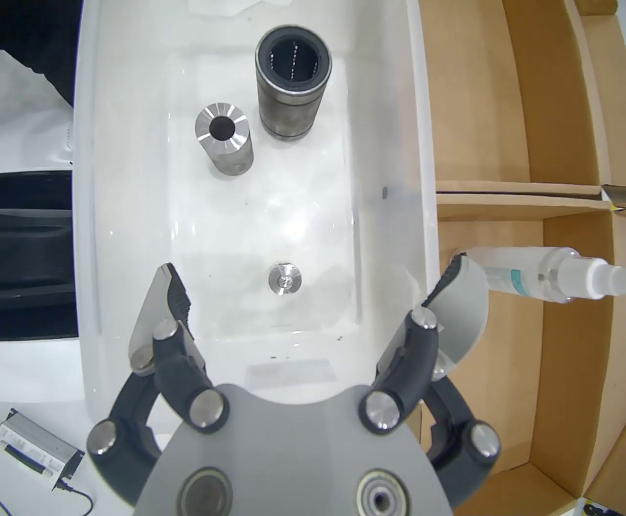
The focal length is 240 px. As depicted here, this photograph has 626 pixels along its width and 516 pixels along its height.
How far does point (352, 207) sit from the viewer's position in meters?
0.226

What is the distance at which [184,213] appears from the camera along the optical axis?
0.205 m

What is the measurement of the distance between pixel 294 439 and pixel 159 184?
0.221m

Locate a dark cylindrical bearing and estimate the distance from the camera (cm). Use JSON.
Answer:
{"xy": [293, 83], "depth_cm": 15.0}

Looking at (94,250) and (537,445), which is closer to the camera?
(94,250)

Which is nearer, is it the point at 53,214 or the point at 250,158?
the point at 250,158

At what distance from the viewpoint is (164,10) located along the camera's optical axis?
0.165 metres

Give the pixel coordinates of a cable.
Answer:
(87, 496)

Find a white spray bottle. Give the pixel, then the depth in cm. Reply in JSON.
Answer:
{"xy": [538, 278], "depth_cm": 15.2}

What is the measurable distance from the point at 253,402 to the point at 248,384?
178mm

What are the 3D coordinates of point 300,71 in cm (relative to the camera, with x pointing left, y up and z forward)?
(0.6, 13.2, 17.3)

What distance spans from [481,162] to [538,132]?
0.076m

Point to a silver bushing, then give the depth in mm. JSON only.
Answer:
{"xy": [225, 139], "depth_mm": 174}

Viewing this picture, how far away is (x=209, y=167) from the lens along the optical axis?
0.684 ft

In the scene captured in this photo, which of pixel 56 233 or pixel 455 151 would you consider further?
pixel 56 233

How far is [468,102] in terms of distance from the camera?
23.9 cm

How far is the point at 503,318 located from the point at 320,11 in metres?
0.345

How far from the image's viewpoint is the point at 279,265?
0.217m

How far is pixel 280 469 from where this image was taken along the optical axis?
0.153 feet

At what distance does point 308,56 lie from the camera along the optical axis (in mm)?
159

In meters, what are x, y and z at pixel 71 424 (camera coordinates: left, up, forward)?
(0.675, -0.511, 0.583)
